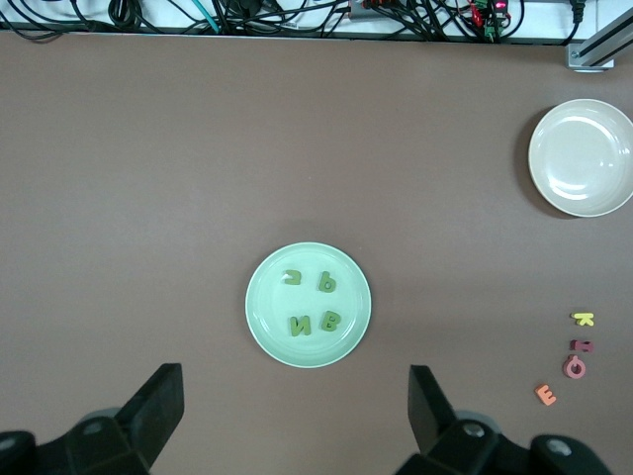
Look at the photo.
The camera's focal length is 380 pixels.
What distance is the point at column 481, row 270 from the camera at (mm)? 650
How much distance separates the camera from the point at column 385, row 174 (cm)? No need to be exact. 65
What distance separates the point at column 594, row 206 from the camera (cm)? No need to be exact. 65
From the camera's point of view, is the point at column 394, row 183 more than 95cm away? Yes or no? No
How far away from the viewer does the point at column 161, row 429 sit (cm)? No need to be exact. 13
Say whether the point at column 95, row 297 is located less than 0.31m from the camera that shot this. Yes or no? No
